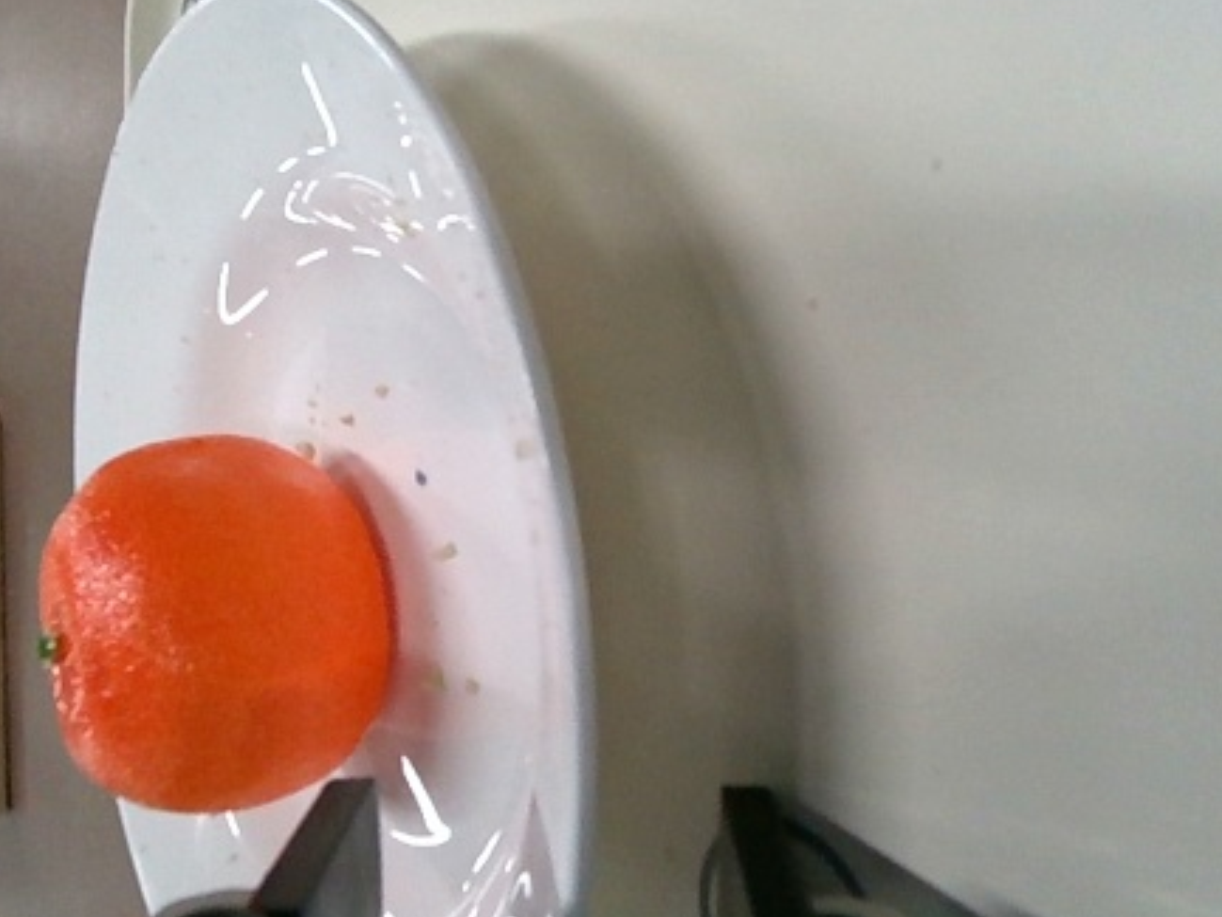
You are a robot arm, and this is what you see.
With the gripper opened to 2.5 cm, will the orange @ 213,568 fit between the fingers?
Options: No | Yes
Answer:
No
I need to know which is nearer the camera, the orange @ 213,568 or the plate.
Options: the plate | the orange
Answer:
the orange
